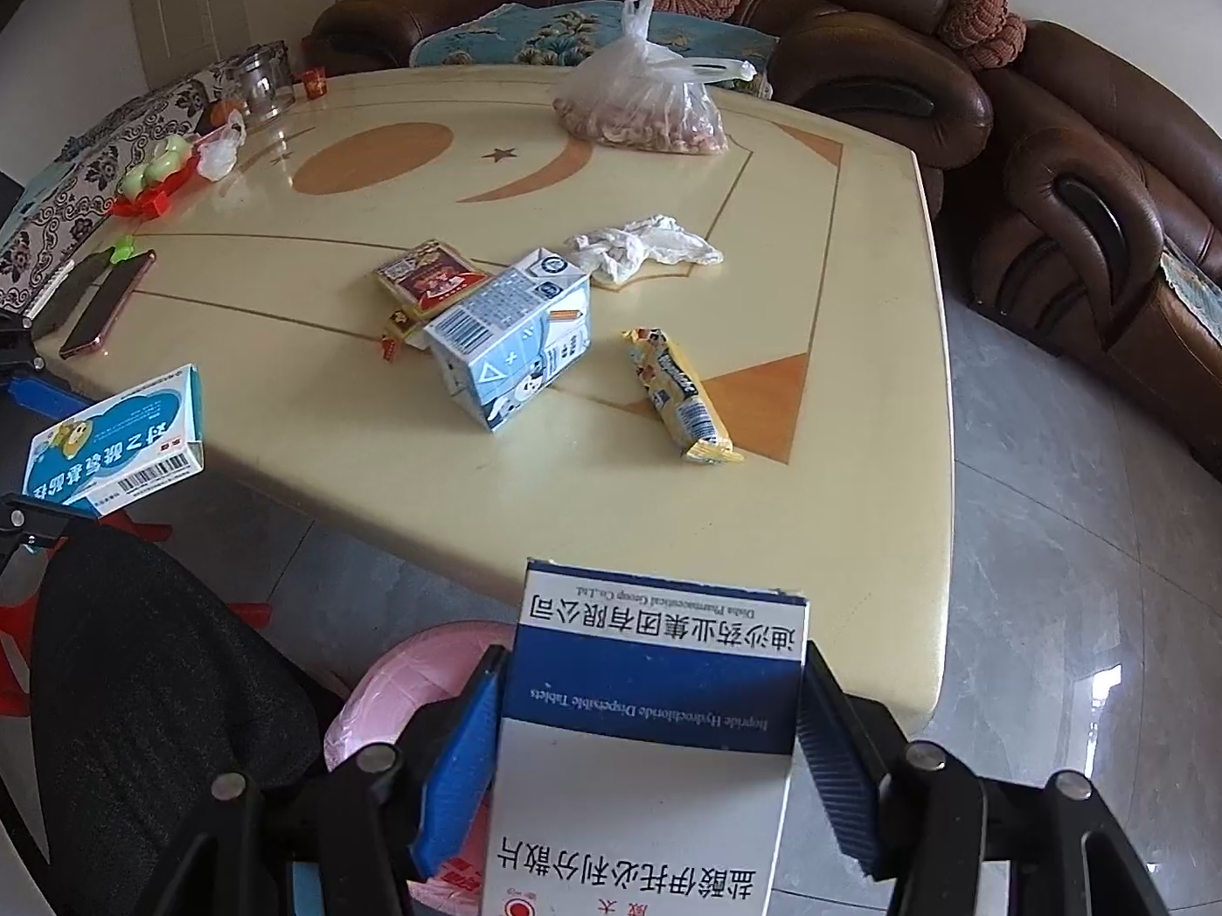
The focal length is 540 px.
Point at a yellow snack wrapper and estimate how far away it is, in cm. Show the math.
Position in the image: (682, 394)
Endpoints: (656, 412), (702, 386)
Apparent span = sqrt((702 - 656)**2 + (412 - 386)**2) = 53 px
Actual span ~ 3.0 cm
Distance from the camera = focal length * actual span / apparent span = 540 * 3.0 / 53 = 30.6 cm
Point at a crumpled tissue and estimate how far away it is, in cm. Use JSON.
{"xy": [643, 247], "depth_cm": 35.3}
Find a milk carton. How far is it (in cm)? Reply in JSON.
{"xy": [512, 347], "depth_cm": 25.1}
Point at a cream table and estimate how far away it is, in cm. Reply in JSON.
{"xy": [517, 190], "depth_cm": 42.1}
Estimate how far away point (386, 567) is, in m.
0.73
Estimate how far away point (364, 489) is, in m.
0.27
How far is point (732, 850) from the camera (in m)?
0.09
